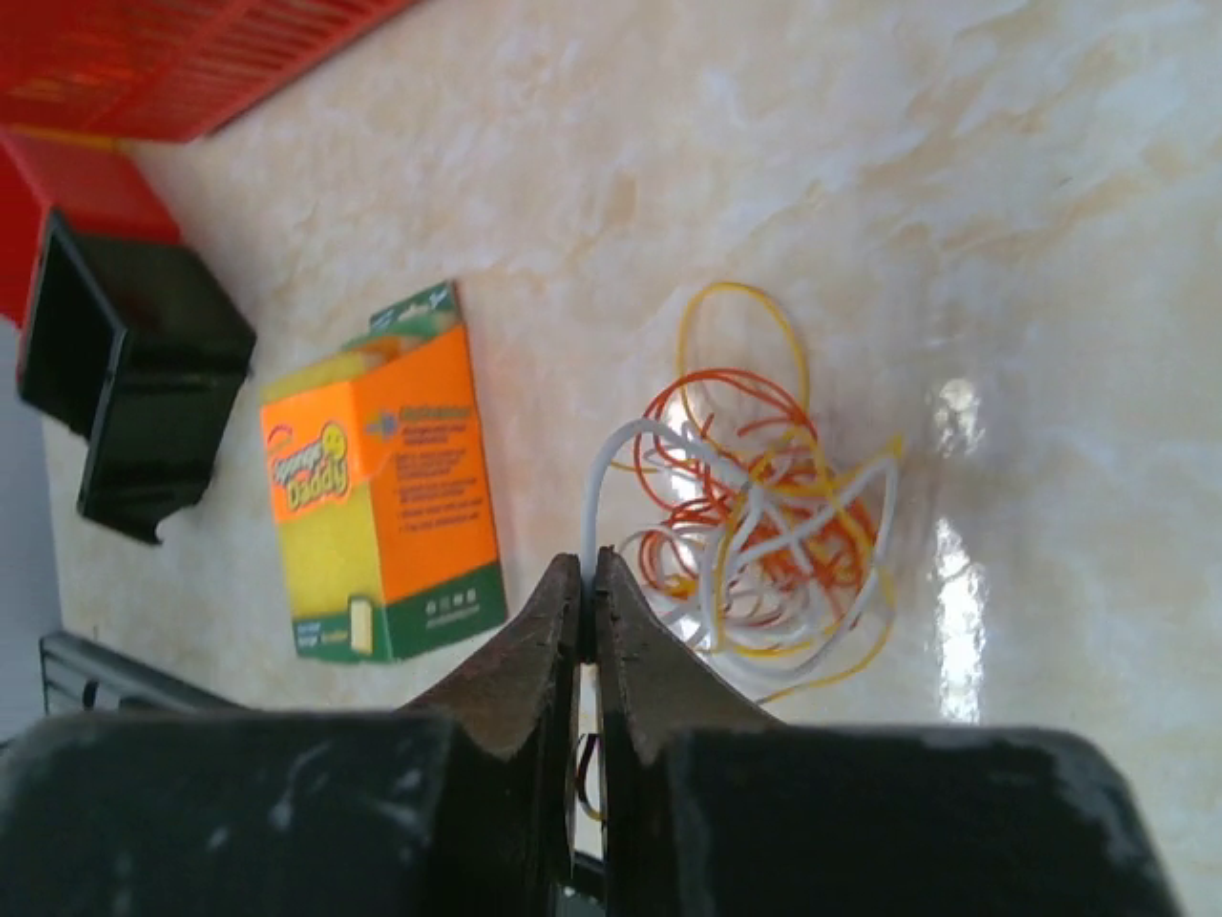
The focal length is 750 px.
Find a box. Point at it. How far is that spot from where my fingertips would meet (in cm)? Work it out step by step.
Where the fingertips would meet: pixel (592, 566), depth ≈ 14.9 cm
Box: pixel (380, 488), depth ≈ 29.5 cm
Forward = object depth − fingertip depth = 29.5 − 14.9 = 14.6 cm
Right of the fingertips ≈ -8.7 cm
Down from the fingertips ≈ -1.1 cm
Straight-line distance = √(forward² + right² + down²) = √(14.6² + (-8.7)² + (-1.1)²) = 17.0 cm
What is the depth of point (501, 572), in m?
0.343
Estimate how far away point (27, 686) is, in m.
0.739
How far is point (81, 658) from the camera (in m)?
0.679
